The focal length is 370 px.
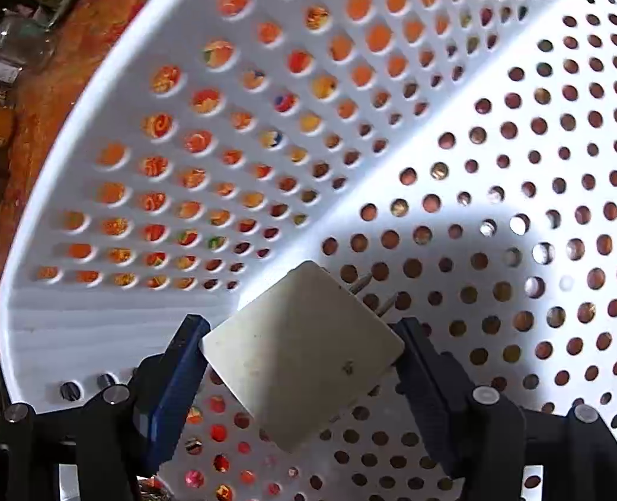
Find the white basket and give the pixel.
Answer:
[429, 51]

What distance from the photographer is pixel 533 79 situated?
0.435 feet

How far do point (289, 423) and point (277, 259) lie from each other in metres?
0.109

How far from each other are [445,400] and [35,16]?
0.602 meters

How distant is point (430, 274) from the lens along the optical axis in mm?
161

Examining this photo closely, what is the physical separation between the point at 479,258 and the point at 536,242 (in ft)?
0.093

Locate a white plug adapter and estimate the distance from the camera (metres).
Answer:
(304,350), 0.105 metres

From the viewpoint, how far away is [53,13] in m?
0.330

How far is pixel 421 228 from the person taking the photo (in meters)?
0.166

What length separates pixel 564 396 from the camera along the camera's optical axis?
0.130m

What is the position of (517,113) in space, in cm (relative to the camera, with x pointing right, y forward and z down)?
(9.7, 13.9, -6.1)

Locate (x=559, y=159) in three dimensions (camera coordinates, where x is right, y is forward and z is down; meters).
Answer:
(0.112, 0.129, -0.038)

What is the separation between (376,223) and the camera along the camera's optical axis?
173mm

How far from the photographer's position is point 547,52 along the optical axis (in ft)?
0.419

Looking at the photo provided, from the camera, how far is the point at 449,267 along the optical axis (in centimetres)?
16.0

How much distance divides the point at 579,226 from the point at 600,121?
5.1 centimetres

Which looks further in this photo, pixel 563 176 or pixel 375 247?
pixel 375 247

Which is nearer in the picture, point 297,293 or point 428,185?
point 297,293

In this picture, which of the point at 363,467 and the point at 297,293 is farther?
the point at 363,467
